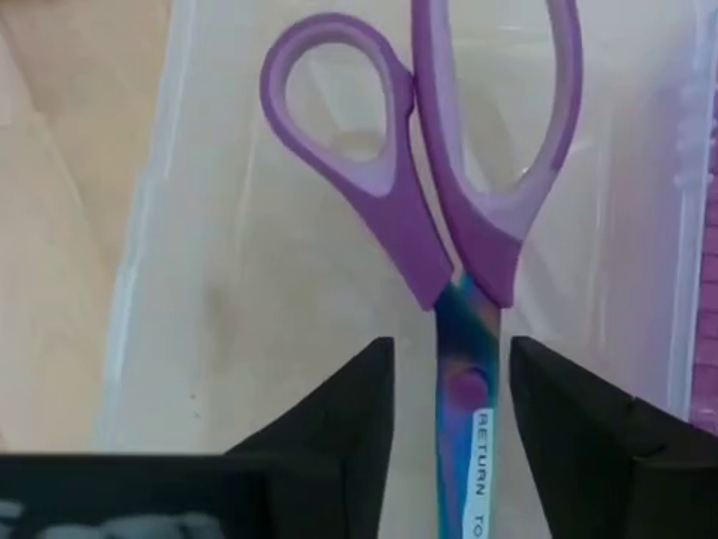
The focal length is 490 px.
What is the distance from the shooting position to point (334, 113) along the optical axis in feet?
0.506

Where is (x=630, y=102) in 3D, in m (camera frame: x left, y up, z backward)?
(-0.089, 0.055, -0.150)

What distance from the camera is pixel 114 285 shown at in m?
0.157

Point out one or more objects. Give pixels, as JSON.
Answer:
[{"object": "purple scissors", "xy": [440, 178]}]

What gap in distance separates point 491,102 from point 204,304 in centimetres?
11.1

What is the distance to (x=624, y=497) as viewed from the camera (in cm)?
5.7

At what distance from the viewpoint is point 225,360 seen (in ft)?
0.496

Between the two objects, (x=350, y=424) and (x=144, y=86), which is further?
(x=144, y=86)

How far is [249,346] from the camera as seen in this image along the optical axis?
0.494 feet

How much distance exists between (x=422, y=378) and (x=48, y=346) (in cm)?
11.6

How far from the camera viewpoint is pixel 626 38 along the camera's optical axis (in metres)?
0.153

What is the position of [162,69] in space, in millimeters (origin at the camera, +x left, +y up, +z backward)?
(63, 64, -161)

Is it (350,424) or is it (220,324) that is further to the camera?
(220,324)

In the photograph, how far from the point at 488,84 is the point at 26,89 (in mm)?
148

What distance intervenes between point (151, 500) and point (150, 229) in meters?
0.134

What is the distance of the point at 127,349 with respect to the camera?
0.156 m

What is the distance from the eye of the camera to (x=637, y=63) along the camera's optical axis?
0.497ft
